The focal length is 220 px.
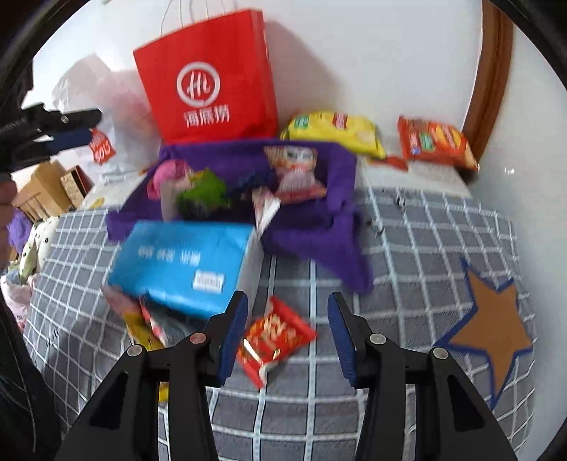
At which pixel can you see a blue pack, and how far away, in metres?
[181,262], 0.173 metres

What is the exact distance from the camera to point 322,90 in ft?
1.192

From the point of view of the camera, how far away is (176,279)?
6.49 inches

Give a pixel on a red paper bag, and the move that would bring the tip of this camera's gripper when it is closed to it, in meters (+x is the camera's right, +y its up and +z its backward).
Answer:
(208, 78), offset (-0.130, 0.301, -0.134)

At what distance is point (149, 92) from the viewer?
0.269m

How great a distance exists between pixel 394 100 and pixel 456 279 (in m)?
0.379

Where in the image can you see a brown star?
(493, 326)

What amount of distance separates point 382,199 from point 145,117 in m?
0.482

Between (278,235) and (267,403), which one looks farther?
(278,235)

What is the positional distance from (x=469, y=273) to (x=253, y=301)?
259 millimetres

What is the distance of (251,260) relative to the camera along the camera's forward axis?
194 mm

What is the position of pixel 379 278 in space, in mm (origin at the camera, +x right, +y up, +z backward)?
(94, -38, -211)

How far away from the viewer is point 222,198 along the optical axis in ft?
0.848

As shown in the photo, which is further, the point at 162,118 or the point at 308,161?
the point at 162,118

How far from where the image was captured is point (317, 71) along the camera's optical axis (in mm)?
330

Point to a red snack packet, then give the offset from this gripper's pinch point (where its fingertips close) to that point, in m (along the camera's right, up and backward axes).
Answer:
(274, 334), offset (-0.013, -0.042, -0.043)

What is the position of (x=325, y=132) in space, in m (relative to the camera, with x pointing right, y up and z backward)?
(0.064, 0.192, -0.347)

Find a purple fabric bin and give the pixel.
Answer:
[311, 227]

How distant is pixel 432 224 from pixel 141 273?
13.56 inches

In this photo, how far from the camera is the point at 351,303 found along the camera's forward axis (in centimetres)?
20.0

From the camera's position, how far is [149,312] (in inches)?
5.74

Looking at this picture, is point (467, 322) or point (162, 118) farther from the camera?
point (162, 118)
